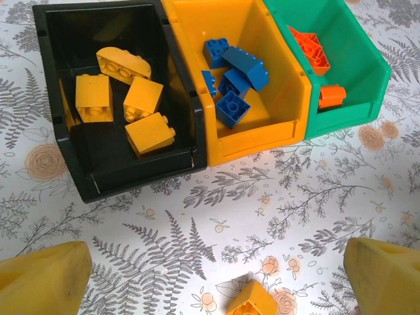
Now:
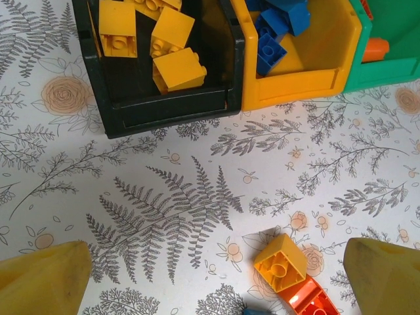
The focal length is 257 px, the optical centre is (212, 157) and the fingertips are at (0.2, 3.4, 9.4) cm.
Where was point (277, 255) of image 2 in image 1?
[247, 304]
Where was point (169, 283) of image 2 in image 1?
out of view
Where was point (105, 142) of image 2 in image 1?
[84, 203]
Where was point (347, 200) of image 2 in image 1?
[317, 241]
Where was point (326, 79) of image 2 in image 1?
[286, 130]
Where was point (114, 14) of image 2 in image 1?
[89, 88]
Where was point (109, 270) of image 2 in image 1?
out of view
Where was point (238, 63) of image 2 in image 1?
[199, 128]
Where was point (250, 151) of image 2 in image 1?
[221, 200]
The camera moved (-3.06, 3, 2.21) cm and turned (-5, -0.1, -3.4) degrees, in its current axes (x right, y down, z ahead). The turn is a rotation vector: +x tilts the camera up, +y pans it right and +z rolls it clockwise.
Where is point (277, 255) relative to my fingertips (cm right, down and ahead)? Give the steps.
In image 1: (247, 304)
Lens distortion: small
Without the rotation = (247, 304) rotated by (5, 0.1, 3.4) degrees = (238, 277)
Parallax in x = 238 - 277 = -39 px
Pixels from centre = 238 - 212 = 26 px
Depth = (focal length * move right - pixels from centre * move ahead) / parallax = (257 * (-3.06) - 26 * 2.21) / (-39) = (-786.42 - 57.46) / (-39) = -843.88 / (-39) = 21.6 cm
Right of the camera ≈ 5.6 cm
Down from the camera ≈ 8.3 cm
Offset = (right, down, depth) - fingertips = (5.6, 8.3, 21.6) - (0.2, 3.4, 9.4) = (5.4, 4.9, 12.2) cm
If I closed now, would that point be between the fingertips? no
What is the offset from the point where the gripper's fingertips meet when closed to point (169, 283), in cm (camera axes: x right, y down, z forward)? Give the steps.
In image 1: out of view, so can't triangulate
Depth by eye ≈ 21.1 cm
Right of the camera ≈ -3.5 cm
Down from the camera ≈ 10.5 cm
Offset = (right, down, depth) - fingertips = (-3.5, 10.5, 21.1) - (0.2, 3.4, 9.4) = (-3.7, 7.1, 11.7) cm
If I closed now, would that point be between the fingertips? no
